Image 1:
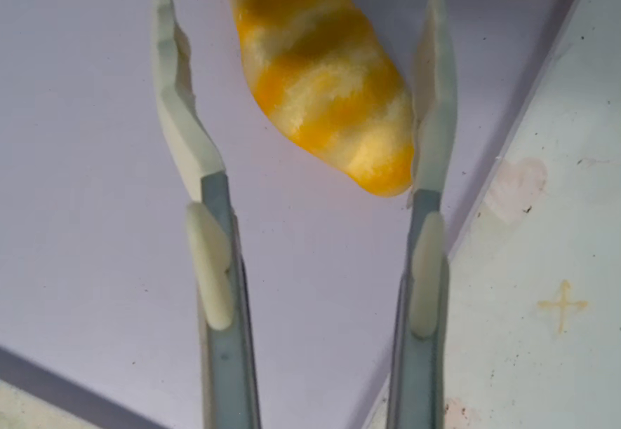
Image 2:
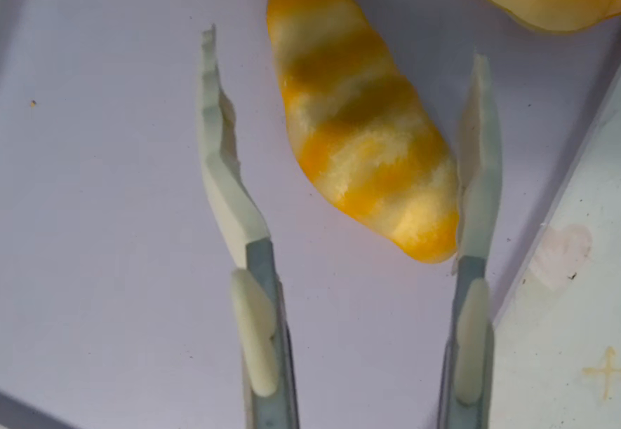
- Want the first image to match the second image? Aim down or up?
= up
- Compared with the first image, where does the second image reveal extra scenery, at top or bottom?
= top
